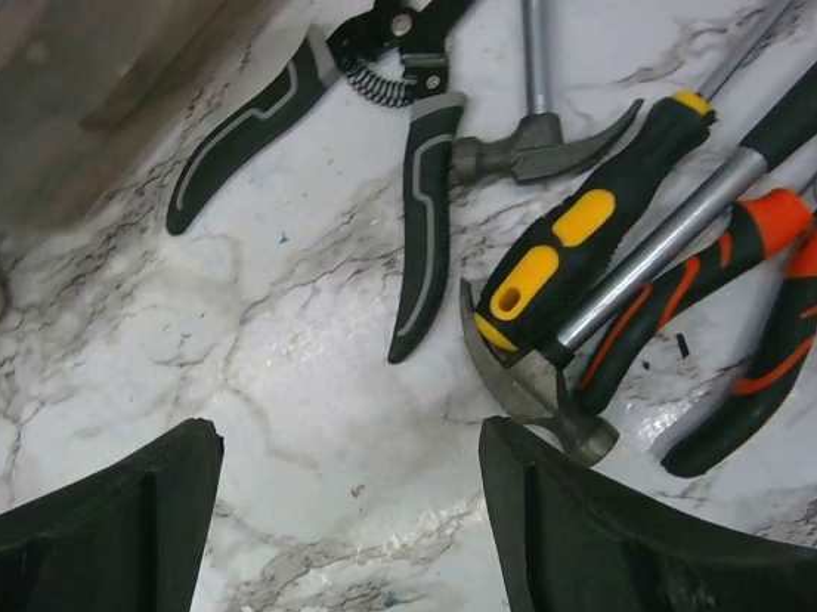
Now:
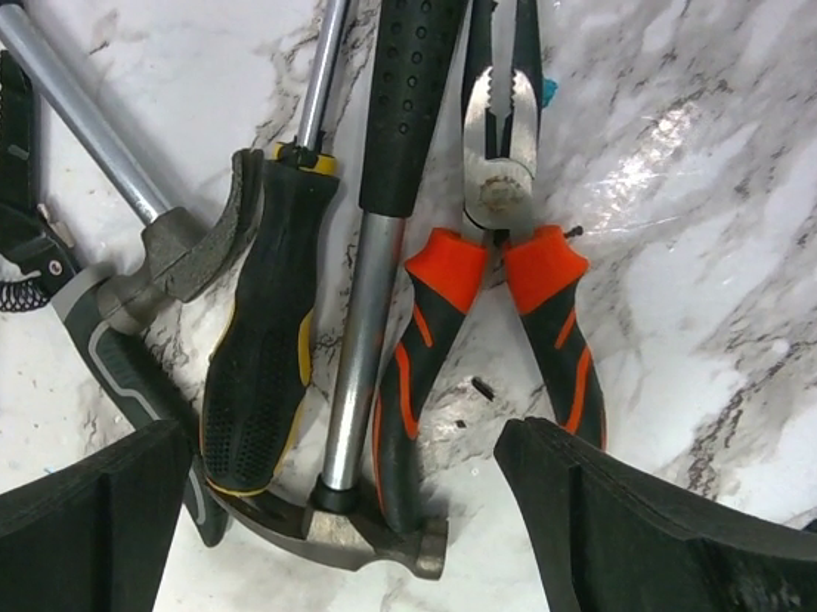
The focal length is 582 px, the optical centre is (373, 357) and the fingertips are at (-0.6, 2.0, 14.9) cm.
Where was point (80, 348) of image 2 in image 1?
[410, 146]
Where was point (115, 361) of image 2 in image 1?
[430, 169]
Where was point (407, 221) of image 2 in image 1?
[766, 173]
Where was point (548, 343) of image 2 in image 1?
[797, 311]
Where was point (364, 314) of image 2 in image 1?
[678, 228]
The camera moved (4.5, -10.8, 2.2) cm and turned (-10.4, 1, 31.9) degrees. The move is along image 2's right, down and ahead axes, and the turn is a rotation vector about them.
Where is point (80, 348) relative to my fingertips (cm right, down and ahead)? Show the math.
Match in image 1: (410, 146)
Lens distortion: small
Corrected for the turn = (410, 146) rotated by (10.4, -1, -31.9) degrees = (245, 39)
Parallax in y = 39 - 348 = -309 px
Pixels from centre = 39 - 357 = -318 px
Depth = (focal length · move down - pixels from centre · move ahead) / parallax = (582 · (-10.8) - (-318) · 2.2) / (-309) = (-6285.6 - (-699.6)) / (-309) = -5586 / (-309) = 18.1 cm
Right of the camera = (x - centre x) · depth / focal length = (80 - 373) · 18.1 / 582 = -9.1 cm
Down from the camera = (y - centre y) · depth / focal length = (348 - 357) · 18.1 / 582 = -0.3 cm
From the fingertips = (right, down, depth) - fingertips = (-9.1, -0.3, 18.1) - (-0.6, 2.0, 14.9) = (-8.5, -2.3, 3.2) cm
Between the fingers? no
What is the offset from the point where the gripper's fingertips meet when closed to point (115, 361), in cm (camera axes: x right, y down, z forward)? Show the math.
Match in image 1: (430, 169)
Lens distortion: small
Corrected for the turn = (430, 169) rotated by (10.4, -1, -31.9) degrees = (277, 50)
Parallax in y = 50 - 361 = -311 px
Pixels from centre = 50 - 357 = -307 px
Depth = (focal length · move down - pixels from centre · move ahead) / parallax = (582 · (-10.8) - (-307) · 2.2) / (-311) = (-6285.6 - (-675.4)) / (-311) = -5610.2 / (-311) = 18.0 cm
Right of the camera = (x - centre x) · depth / focal length = (115 - 373) · 18.0 / 582 = -8.0 cm
Down from the camera = (y - centre y) · depth / focal length = (361 - 357) · 18.0 / 582 = 0.1 cm
From the fingertips = (right, down, depth) - fingertips = (-8.0, 0.1, 18.0) - (-0.6, 2.0, 14.9) = (-7.4, -1.9, 3.1) cm
Between the fingers? no
